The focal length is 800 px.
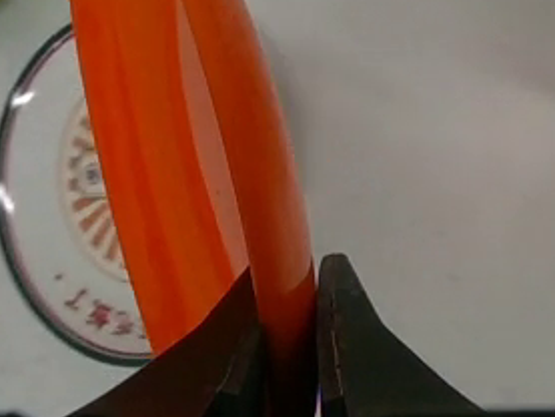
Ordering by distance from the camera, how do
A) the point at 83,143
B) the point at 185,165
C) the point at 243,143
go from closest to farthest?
the point at 243,143 < the point at 185,165 < the point at 83,143

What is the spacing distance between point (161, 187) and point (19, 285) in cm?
27.5

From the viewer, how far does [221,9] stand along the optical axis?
0.371 ft

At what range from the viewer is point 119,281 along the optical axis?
42.5 cm

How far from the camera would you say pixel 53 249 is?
440mm

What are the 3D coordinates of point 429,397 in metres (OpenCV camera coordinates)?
(0.016, 0.019, 0.081)

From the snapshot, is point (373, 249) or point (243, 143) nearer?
point (243, 143)

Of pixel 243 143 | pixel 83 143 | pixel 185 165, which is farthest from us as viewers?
pixel 83 143

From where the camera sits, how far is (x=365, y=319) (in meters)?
0.108

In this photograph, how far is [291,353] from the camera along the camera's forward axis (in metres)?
0.111

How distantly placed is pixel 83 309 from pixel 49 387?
69 mm

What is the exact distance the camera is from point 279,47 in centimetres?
38.5

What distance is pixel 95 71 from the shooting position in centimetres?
19.7

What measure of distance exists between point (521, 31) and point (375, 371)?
0.898 feet

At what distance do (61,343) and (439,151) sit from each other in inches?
9.69

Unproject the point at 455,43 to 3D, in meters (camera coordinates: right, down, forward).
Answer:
(0.079, -0.073, 0.343)

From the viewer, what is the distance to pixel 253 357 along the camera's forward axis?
0.096 meters

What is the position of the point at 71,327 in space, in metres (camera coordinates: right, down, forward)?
(-0.108, 0.062, 0.426)

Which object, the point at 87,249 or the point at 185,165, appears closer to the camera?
the point at 185,165

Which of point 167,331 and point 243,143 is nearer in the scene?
point 243,143

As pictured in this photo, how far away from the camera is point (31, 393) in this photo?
1.559ft

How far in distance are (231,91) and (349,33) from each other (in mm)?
268

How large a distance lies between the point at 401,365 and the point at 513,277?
0.259 metres
